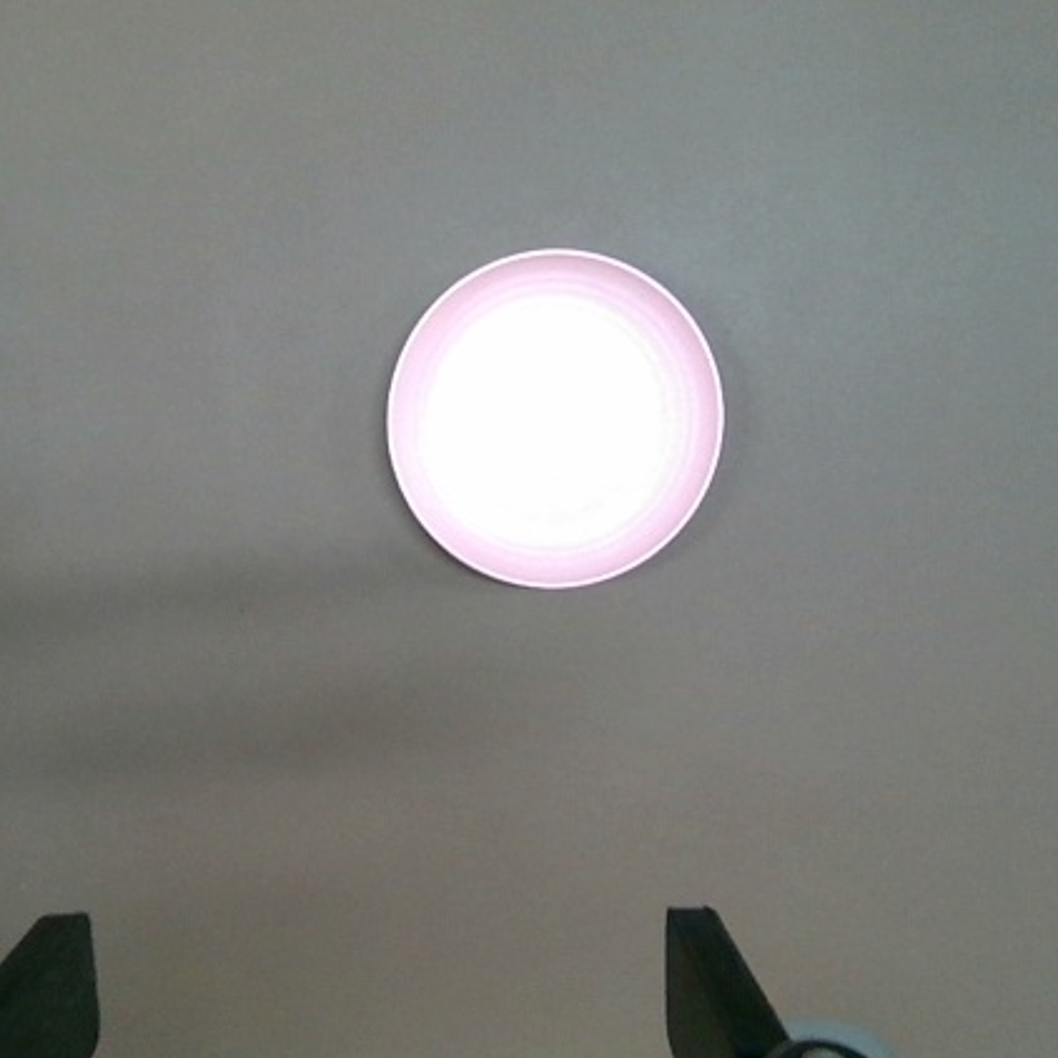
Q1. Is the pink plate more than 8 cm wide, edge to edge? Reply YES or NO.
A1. YES.

